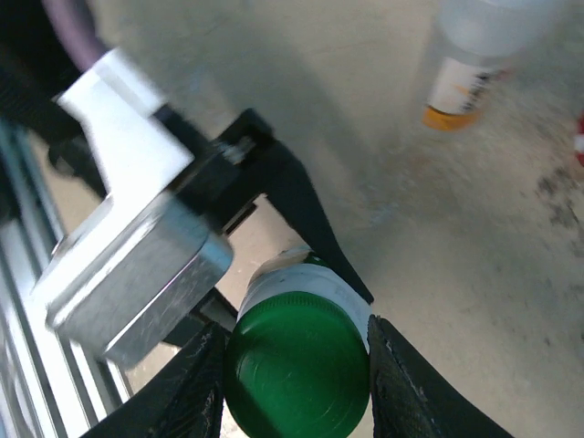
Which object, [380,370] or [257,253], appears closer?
[380,370]

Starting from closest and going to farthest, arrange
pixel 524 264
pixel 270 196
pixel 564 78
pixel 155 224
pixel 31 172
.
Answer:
pixel 155 224, pixel 270 196, pixel 524 264, pixel 564 78, pixel 31 172

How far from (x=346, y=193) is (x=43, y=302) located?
254 millimetres

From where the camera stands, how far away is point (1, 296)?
13.31 inches

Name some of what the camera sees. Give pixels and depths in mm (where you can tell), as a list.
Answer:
- short clear bottle (465, 73)
- dark green cap (297, 370): 86 mm

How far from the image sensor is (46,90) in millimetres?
122

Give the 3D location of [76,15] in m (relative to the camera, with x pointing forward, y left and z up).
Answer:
(0.077, 0.047, 0.044)

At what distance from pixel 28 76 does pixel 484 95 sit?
24.8 cm

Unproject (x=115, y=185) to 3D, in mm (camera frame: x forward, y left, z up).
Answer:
(85, 42, 7)

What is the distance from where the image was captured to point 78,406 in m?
0.305

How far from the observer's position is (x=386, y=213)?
0.302 metres

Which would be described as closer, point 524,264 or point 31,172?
point 524,264

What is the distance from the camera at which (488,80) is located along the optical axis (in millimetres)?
217

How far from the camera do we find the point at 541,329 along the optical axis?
0.874 feet

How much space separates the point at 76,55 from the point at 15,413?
1.207 ft

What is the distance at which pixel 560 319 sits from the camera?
0.266m

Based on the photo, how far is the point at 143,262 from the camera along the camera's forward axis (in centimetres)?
8.1

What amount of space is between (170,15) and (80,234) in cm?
36.8
